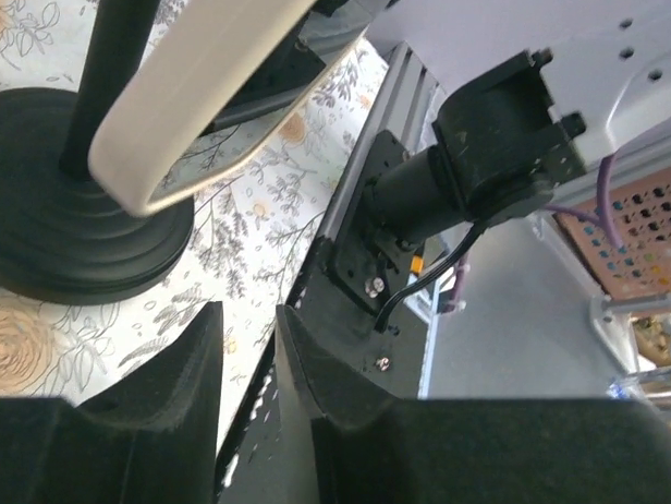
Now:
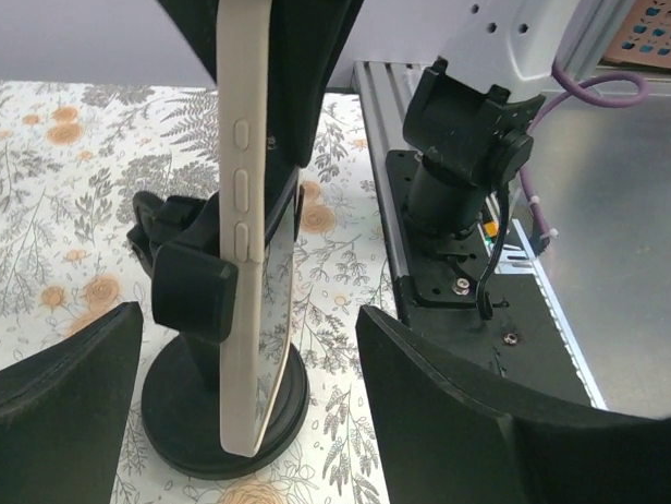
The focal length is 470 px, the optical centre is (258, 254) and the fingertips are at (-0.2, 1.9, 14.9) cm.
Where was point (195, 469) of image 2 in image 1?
out of view
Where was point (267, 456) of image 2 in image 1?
[74, 294]
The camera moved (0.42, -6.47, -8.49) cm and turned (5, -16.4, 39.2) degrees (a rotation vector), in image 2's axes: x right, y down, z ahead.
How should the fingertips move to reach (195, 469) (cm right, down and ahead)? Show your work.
Same point in image 1: out of view, so can't triangulate
Estimated depth ≈ 28.3 cm
Right of the camera = (x - centre x) × depth / focal length = (195 - 258) × 28.3 / 470 = -3.8 cm
Down from the camera = (y - centre y) × depth / focal length = (469 - 254) × 28.3 / 470 = 12.9 cm
From the fingertips = (right, down, depth) - fingertips = (-3.8, 12.9, 28.3) - (-0.2, 1.9, 14.9) = (-3.6, 11.0, 13.4) cm
If I closed now, would that point be between the fingertips? no
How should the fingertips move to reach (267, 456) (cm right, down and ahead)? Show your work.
Same point in image 1: (74, 294)
Lens distortion: small
Corrected for the turn = (74, 294) rotated by (-5, 16.4, -39.2) degrees = (282, 390)
Shift in y = 390 - 456 = -66 px
Pixels from centre = 390 - 254 = 136 px
Depth = (focal length × move down - pixels from centre × move ahead) / shift = (470 × (-6.47) - 136 × (-8.49)) / (-66) = (-3040.9 - (-1154.64)) / (-66) = -1886.26 / (-66) = 28.6 cm
Right of the camera = (x - centre x) × depth / focal length = (267 - 258) × 28.6 / 470 = 0.5 cm
Down from the camera = (y - centre y) × depth / focal length = (456 - 254) × 28.6 / 470 = 12.3 cm
From the fingertips = (right, down, depth) - fingertips = (0.5, 12.3, 28.6) - (-0.2, 1.9, 14.9) = (0.7, 10.4, 13.7) cm
If I closed now, would that point be between the fingertips? no
